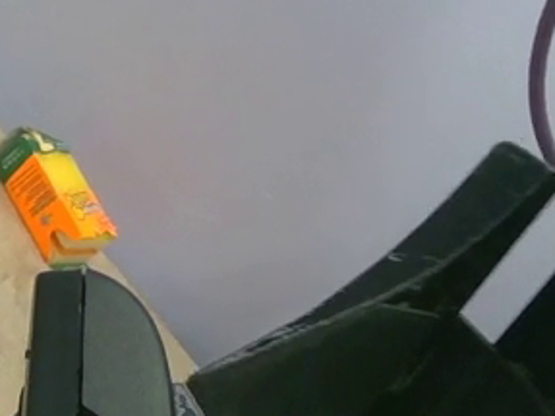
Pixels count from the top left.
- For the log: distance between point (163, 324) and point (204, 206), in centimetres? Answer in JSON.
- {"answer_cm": 14.4}
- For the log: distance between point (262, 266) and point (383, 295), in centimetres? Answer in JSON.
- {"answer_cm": 62.6}
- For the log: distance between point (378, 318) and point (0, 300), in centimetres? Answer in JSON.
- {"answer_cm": 43.5}
